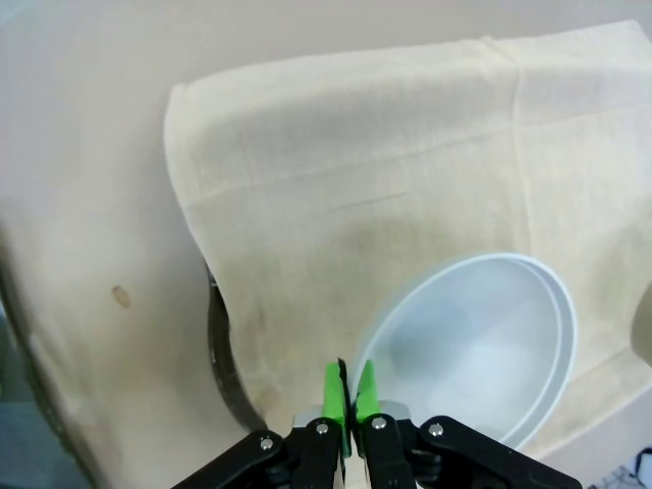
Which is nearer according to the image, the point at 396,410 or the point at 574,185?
the point at 396,410

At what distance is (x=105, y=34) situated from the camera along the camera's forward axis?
0.171 m

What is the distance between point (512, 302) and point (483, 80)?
0.150 meters

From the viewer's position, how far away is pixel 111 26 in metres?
0.171

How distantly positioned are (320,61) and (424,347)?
6.61 inches

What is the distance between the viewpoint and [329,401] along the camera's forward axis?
108mm

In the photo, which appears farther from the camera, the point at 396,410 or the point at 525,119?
the point at 525,119

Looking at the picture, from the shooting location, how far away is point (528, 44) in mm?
224

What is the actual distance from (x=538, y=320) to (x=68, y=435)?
31.9cm

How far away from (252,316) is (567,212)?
254mm

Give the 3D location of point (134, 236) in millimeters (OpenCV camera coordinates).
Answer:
(-109, -9, 200)

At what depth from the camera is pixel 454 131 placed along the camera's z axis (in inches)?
8.57

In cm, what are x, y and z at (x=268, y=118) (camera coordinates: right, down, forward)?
(-2.8, -7.3, 19.1)

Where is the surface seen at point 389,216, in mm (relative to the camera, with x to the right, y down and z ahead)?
(42, -22, 220)

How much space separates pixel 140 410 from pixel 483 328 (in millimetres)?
222

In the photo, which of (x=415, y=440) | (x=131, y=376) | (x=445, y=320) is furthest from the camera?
(x=131, y=376)

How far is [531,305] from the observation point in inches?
5.90

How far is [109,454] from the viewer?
22.1 centimetres

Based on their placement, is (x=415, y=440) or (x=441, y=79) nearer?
(x=415, y=440)

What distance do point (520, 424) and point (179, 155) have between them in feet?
0.760

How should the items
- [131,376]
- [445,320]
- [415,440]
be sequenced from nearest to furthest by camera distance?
1. [415,440]
2. [445,320]
3. [131,376]

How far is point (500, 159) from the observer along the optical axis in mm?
229

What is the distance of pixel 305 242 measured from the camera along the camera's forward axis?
0.708 ft
